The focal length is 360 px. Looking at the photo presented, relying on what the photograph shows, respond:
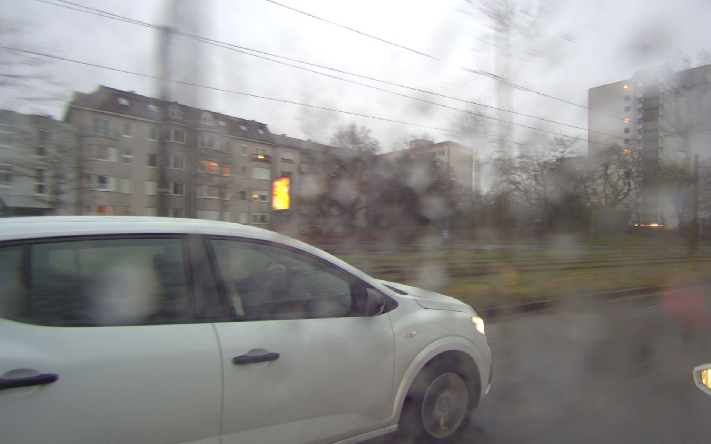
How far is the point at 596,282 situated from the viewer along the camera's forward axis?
860cm

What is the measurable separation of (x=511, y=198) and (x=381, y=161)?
25.5 meters

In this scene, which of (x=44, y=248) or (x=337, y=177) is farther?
(x=337, y=177)

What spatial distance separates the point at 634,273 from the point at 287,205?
2384 cm

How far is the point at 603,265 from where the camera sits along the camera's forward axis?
1350cm

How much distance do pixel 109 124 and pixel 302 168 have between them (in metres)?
23.9

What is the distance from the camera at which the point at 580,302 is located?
7.30 meters

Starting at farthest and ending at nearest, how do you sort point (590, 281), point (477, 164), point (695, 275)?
point (477, 164)
point (695, 275)
point (590, 281)

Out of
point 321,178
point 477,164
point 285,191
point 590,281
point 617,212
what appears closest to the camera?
point 590,281

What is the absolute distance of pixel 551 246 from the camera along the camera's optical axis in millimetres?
24903

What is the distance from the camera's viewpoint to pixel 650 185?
31.1 meters

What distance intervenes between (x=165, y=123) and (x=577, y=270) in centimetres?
1223

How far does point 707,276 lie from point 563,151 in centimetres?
3670

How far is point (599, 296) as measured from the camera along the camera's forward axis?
780 cm

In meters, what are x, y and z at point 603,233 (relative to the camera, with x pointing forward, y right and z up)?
(46.18, 31.12, -1.05)

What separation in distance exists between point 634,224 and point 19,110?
71.9 metres

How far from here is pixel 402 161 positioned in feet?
115

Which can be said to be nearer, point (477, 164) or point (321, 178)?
point (477, 164)

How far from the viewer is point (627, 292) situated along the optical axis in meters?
8.36

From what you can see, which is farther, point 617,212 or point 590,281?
point 617,212

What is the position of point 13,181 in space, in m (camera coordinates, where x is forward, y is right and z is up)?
(31.81, -30.03, 3.59)

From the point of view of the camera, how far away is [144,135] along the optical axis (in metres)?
40.0

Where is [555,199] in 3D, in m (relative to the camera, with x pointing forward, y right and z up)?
(46.25, 25.02, 3.05)
